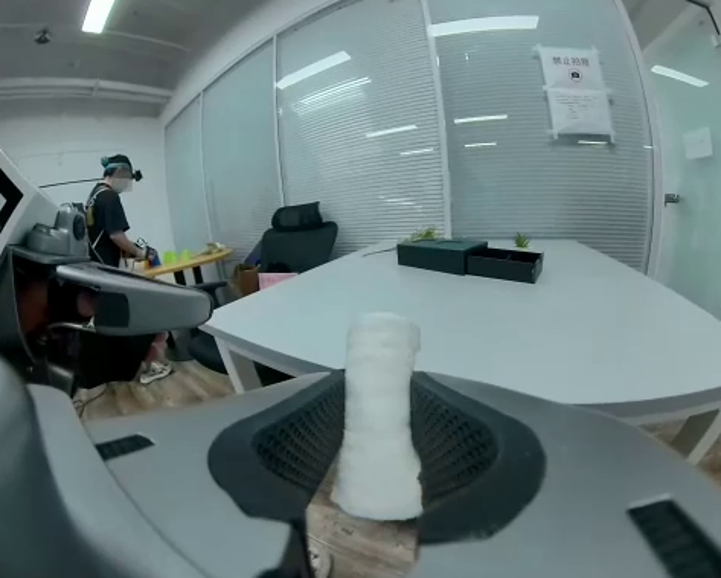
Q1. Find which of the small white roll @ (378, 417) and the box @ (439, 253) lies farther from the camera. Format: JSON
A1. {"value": "box"}

